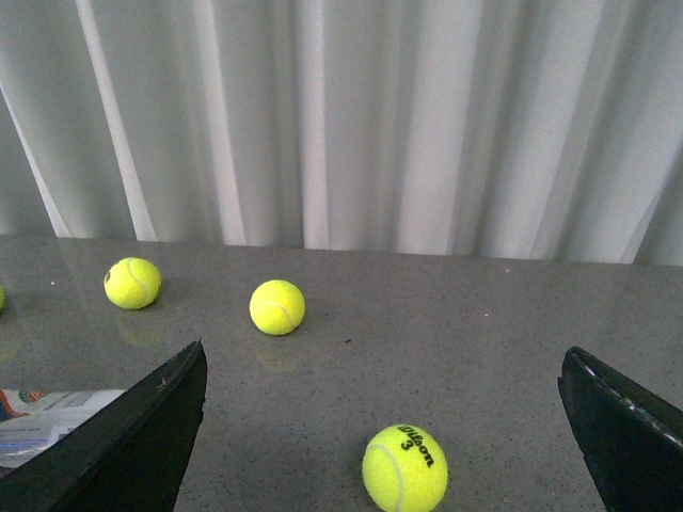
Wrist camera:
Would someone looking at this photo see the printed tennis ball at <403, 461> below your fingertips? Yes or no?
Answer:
Yes.
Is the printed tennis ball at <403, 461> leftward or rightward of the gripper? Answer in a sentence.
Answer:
The side of the gripper that the printed tennis ball at <403, 461> is on is the right.
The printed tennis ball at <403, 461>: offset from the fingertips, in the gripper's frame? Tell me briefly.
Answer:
It's 1.4 in right, 8.3 in down and 4.6 in forward.
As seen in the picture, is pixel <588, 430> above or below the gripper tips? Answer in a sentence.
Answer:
Pixel <588, 430> appears below the gripper tips in the picture.
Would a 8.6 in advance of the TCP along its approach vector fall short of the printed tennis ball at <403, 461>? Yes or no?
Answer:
No.
